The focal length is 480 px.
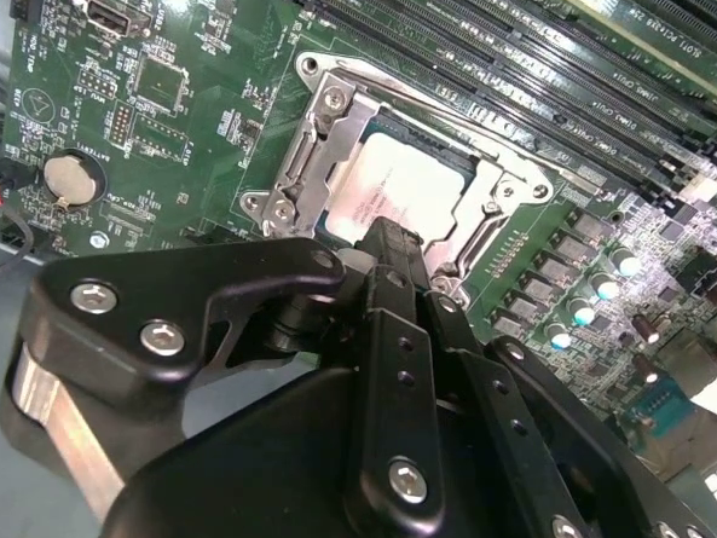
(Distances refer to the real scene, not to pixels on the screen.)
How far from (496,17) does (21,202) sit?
0.197 m

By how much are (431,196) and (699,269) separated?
0.111 metres

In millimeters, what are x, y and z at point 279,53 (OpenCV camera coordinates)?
(-27, -74, 163)

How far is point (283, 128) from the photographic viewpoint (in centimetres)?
17.5

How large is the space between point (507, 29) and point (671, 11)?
4.9cm

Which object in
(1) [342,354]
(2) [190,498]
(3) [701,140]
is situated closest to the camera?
(2) [190,498]

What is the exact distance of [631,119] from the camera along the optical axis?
6.44 inches

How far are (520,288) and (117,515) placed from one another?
175 millimetres

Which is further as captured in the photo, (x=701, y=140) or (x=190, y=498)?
(x=701, y=140)

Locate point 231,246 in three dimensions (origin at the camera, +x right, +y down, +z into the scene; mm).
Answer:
(-26, -5, 98)

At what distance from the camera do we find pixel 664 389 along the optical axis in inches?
8.54

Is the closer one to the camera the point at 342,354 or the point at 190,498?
the point at 190,498

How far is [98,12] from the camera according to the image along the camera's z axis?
0.148 meters

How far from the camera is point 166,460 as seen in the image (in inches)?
2.29

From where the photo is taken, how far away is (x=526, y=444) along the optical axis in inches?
3.17

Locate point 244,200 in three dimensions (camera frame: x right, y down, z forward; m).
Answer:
(-0.045, -0.027, 0.189)

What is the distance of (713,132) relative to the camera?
160 mm

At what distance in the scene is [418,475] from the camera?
0.064 meters

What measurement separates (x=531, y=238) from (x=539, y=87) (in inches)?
2.27

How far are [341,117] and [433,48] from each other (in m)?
0.038

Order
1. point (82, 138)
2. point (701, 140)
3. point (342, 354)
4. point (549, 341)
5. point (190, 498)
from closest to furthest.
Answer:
1. point (190, 498)
2. point (342, 354)
3. point (701, 140)
4. point (82, 138)
5. point (549, 341)

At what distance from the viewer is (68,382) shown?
67mm

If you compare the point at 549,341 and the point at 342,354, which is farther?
the point at 549,341
